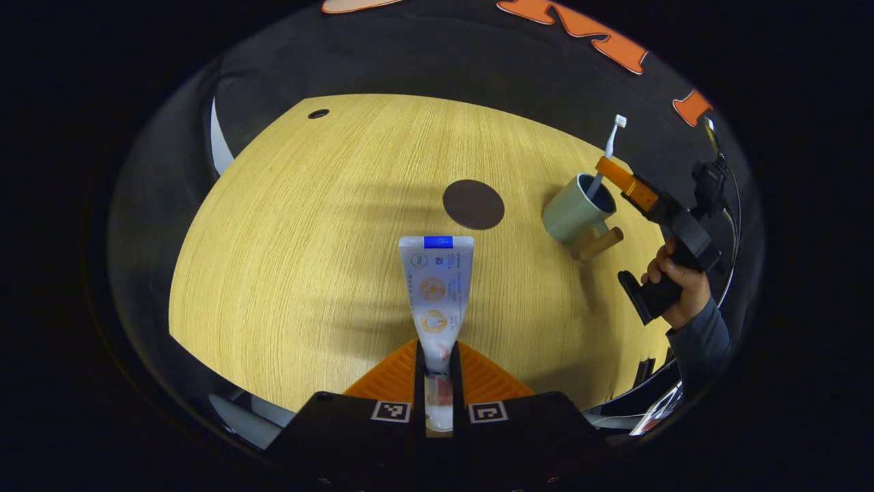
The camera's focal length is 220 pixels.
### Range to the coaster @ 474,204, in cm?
32.8 centimetres

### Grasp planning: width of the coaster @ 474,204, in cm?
10.3 centimetres

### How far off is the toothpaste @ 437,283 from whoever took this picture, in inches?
4.7 inches

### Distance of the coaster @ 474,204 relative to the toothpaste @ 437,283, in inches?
9.4 inches

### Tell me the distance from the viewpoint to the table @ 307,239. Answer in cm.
26.7 centimetres

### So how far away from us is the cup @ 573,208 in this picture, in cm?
26.7 centimetres

